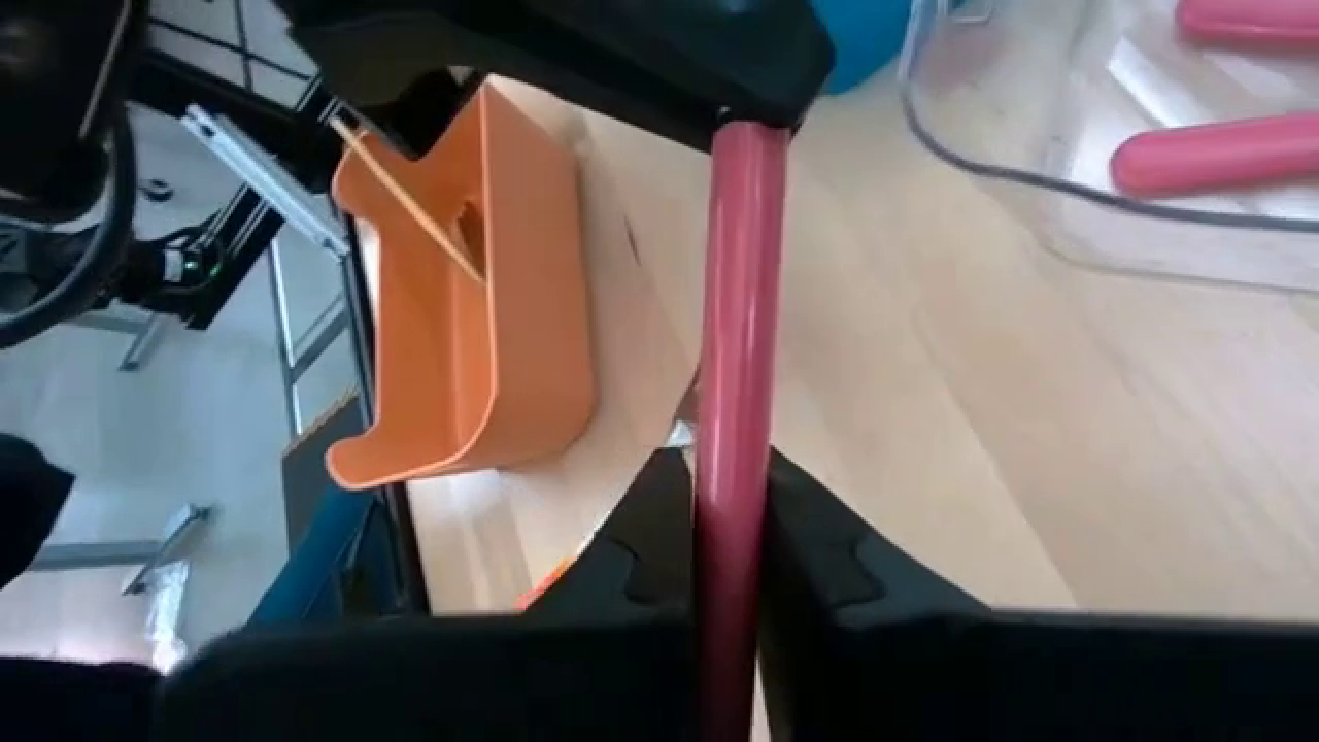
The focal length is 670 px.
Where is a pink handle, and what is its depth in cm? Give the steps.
Location: (1262, 151)
Edge pixels: (1212, 124), (1220, 187)
Size in the image = √((1220 - 1212)² + (187 - 124)²) = 64 px
True size ≈ 1.9 cm
Distance from the camera = focal length · true size / size in the image = 670 · 1.9 / 64 = 19.9 cm
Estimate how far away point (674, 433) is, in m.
0.315
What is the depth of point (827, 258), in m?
0.280
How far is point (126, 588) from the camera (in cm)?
234.1
